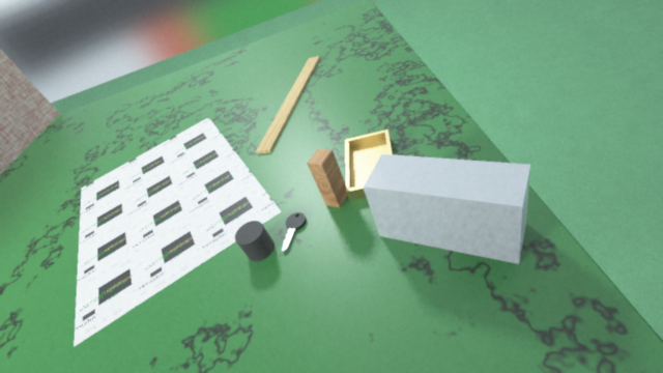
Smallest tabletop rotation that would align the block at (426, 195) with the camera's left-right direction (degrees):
28°
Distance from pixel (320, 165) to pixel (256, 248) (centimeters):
8.9cm
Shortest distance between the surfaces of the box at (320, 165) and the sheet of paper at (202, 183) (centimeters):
4.7cm
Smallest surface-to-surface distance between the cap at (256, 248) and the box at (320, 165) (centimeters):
5.9cm
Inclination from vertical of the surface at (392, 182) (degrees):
90°
